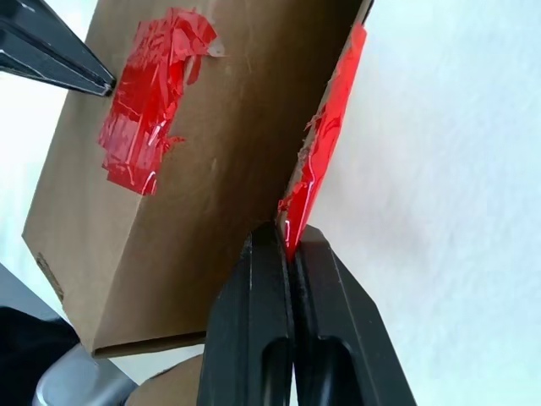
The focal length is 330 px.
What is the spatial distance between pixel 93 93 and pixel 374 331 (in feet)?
0.38

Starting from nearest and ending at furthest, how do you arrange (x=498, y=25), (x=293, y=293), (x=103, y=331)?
(x=293, y=293), (x=103, y=331), (x=498, y=25)

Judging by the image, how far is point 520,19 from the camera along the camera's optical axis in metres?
0.13

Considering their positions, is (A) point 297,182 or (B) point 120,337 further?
(B) point 120,337

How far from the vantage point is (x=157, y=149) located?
89 millimetres

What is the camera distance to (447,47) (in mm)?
136

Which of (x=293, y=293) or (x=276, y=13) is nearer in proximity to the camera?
(x=293, y=293)

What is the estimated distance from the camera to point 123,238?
3.57 inches

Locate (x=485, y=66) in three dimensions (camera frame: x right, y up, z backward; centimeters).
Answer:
(8.7, 5.3, -13.0)

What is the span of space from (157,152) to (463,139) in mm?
115

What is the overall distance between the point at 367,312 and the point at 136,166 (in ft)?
0.23

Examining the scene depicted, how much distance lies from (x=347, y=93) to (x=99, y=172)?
0.08 metres

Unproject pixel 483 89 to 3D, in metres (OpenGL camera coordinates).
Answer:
(0.085, 0.044, -0.129)

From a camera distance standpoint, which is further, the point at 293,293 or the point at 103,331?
the point at 103,331

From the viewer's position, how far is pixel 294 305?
2.67 inches

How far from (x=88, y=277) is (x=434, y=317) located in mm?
123

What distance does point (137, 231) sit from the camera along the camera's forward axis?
9.1 centimetres

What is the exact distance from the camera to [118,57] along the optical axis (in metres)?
0.12

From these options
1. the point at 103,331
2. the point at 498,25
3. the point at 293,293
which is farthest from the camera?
the point at 498,25

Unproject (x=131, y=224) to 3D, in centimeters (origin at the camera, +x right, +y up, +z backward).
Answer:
(-3.6, -0.6, -9.0)

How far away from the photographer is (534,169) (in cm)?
12.0

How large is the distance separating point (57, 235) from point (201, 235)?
63 millimetres

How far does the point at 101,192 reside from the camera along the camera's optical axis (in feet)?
0.35
